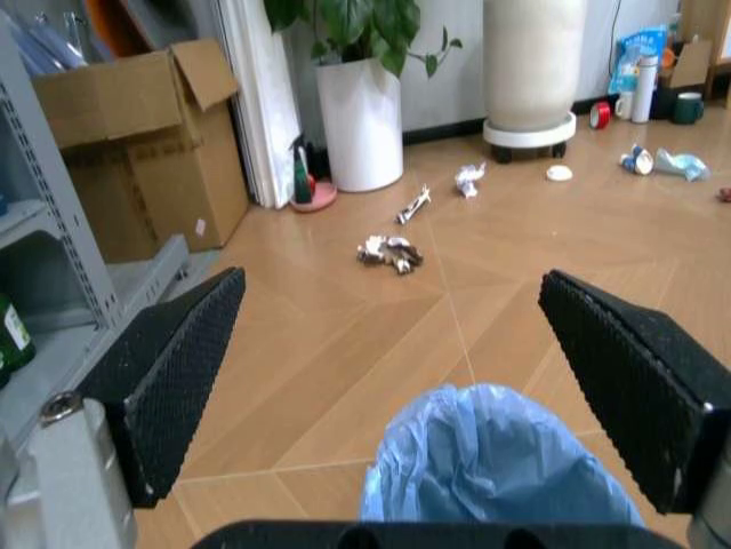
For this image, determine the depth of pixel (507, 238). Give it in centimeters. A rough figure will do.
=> 117 centimeters, roughly.
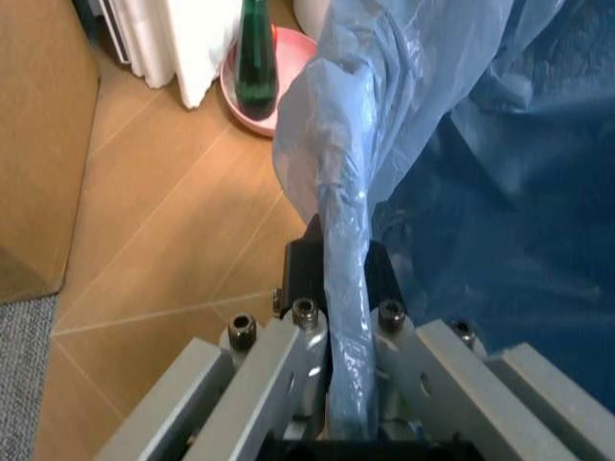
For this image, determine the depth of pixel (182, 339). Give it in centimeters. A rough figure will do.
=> 42 centimeters, roughly.
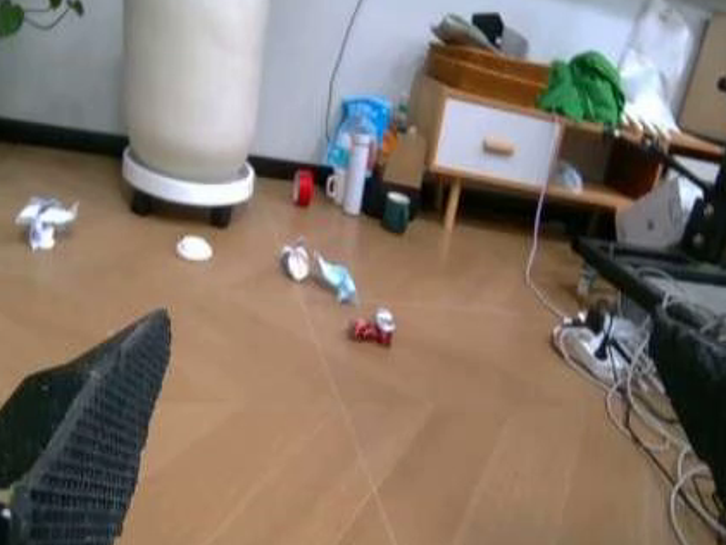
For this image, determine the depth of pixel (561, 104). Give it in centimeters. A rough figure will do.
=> 217 centimeters, roughly.
